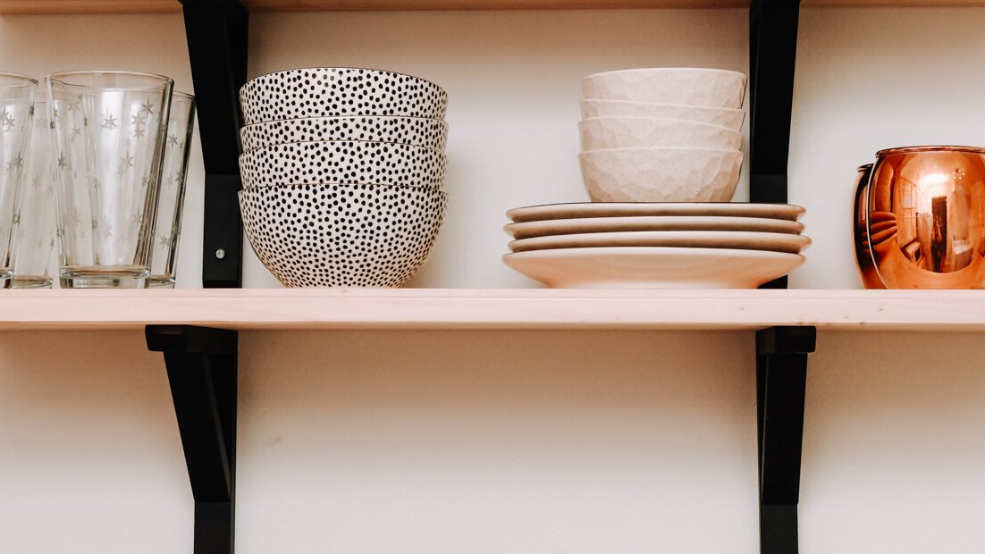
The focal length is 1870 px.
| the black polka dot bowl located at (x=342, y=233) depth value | 1.2 m |
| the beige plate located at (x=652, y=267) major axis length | 0.2 m |
